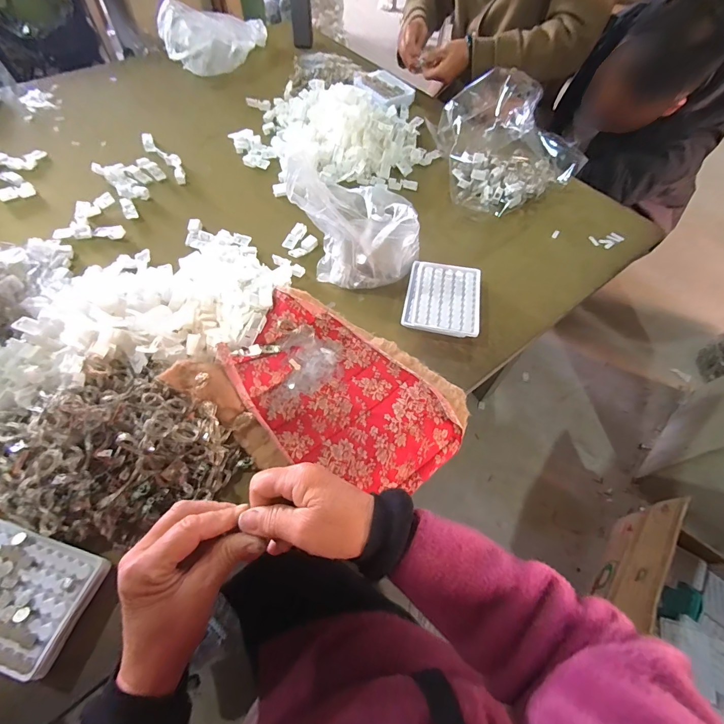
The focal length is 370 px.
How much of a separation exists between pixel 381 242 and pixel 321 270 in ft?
0.371

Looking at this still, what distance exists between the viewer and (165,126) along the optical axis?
0.807 meters

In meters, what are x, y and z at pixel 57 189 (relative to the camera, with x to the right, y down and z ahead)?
(-0.557, -0.315, 0.677)

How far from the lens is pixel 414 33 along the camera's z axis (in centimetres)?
88.8

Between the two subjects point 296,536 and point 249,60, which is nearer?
point 296,536

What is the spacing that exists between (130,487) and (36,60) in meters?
2.170

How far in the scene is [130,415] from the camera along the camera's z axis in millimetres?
403

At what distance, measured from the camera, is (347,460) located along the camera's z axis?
0.430m

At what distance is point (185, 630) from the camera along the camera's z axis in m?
0.270

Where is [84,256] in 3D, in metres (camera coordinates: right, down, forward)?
(-0.449, -0.171, 0.599)

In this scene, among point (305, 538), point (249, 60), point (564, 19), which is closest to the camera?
point (305, 538)

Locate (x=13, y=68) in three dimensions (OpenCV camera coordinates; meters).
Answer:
(-1.468, -1.239, 1.562)

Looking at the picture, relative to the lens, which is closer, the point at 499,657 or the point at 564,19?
the point at 499,657

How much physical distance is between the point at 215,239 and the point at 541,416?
113.8 centimetres

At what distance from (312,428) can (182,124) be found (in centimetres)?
77.5

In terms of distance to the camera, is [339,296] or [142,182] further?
[142,182]

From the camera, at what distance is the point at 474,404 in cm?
124.1

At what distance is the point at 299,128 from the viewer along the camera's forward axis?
77.6cm

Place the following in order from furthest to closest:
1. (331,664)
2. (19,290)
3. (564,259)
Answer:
(564,259) → (19,290) → (331,664)

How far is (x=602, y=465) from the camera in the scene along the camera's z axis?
116.8 centimetres

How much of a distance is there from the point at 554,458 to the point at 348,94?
1156mm

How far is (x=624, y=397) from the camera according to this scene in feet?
4.354

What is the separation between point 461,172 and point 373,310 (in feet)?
1.223
